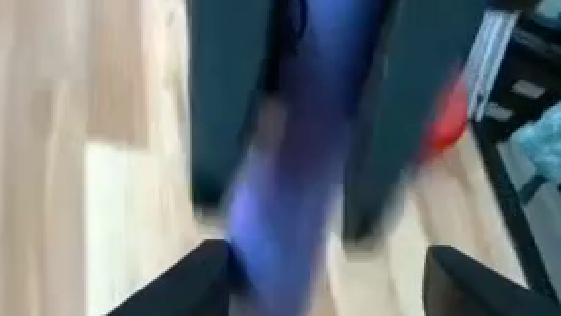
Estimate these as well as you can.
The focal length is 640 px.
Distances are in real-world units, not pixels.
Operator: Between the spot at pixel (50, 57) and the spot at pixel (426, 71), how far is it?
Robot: Roughly 26.7 centimetres
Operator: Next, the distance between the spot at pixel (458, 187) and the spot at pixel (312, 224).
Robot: Roughly 38.3 centimetres
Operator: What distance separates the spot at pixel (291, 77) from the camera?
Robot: Roughly 8.9 centimetres
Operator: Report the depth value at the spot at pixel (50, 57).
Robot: Roughly 31.0 centimetres
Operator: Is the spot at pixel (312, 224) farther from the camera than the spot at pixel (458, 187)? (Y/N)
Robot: N
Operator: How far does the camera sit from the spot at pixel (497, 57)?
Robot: Roughly 52.5 centimetres
